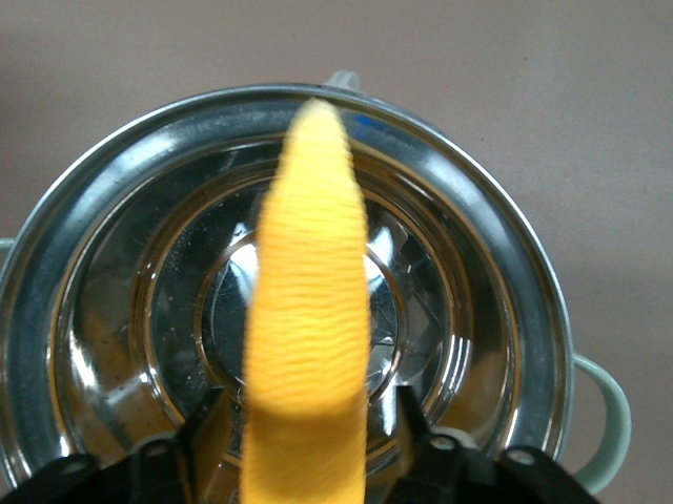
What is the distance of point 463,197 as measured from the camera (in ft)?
0.53

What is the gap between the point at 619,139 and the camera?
276 mm

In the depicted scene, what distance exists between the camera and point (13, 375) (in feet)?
0.50

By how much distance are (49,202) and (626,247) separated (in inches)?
13.10

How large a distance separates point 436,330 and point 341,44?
0.649ft

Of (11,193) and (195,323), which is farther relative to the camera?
(11,193)

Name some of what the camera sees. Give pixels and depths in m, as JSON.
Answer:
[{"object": "corn", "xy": [307, 305], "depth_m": 0.146}]

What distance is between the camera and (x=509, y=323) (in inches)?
7.01

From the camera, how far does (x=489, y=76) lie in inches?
10.77

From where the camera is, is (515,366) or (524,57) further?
(524,57)

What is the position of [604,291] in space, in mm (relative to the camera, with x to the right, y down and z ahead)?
(186, 27, 283)

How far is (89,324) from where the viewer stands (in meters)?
0.19

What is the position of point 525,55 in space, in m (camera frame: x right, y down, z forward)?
(0.126, -0.134, 0.272)

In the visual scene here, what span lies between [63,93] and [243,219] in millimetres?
171

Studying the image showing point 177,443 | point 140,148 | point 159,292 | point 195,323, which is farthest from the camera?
point 195,323

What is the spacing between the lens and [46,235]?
149 millimetres

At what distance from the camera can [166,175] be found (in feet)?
0.56

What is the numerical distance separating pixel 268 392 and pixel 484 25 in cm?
26.9
